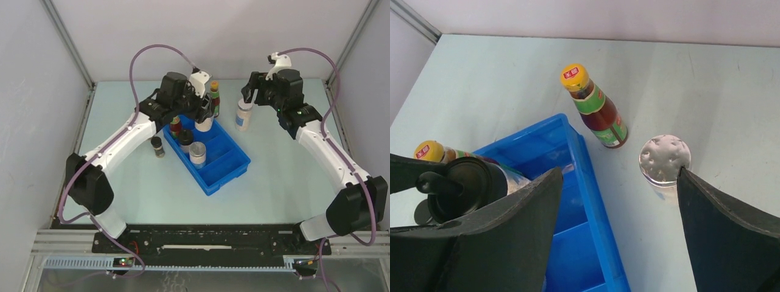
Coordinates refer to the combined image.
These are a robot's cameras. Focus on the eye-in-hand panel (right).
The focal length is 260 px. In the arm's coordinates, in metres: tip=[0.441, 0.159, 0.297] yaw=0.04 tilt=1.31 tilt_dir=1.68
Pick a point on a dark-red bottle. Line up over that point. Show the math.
Dark-red bottle: at (598, 112)
Spot straight below the gripper: (668, 227)
Offset right in the picture ≈ -0.071 m
Offset up in the picture ≈ 0.139 m
Picture right, in the arm's axes = (cos(yaw), sin(yaw)) = (cos(0.04), sin(0.04)) = (0.999, 0.040)
Picture up, in the arm's axes = (-sin(yaw), cos(yaw)) = (-0.040, 0.999)
Move = offset right * picture right + offset up * picture up = -0.071 * (0.999, 0.040) + 0.139 * (-0.040, 0.999) = (-0.076, 0.136) m
Target = tip + move = (0.441, 0.159) + (-0.076, 0.136) = (0.365, 0.295) m
Distance to move = sqrt((-0.076)^2 + 0.136^2) = 0.156 m
Lined up to begin with (within 0.02 m)? 0.156 >= 0.02, so no
